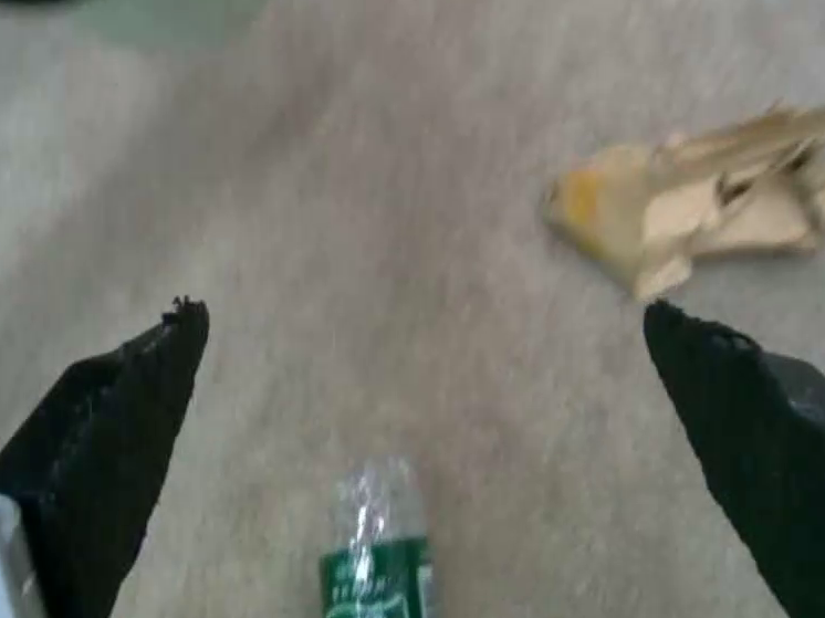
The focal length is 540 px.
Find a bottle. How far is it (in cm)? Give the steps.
Location: (378, 601)
Endpoints: (320, 574), (432, 563)
Apparent size = sqrt((432 - 320)**2 + (574 - 563)**2) = 113 px
Real size ~ 5.5 cm
Distance from the camera = focal length * real size / apparent size = 540 * 5.5 / 113 = 26.3 cm
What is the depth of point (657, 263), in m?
0.358
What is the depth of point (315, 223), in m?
0.412
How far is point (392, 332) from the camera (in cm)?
37.4
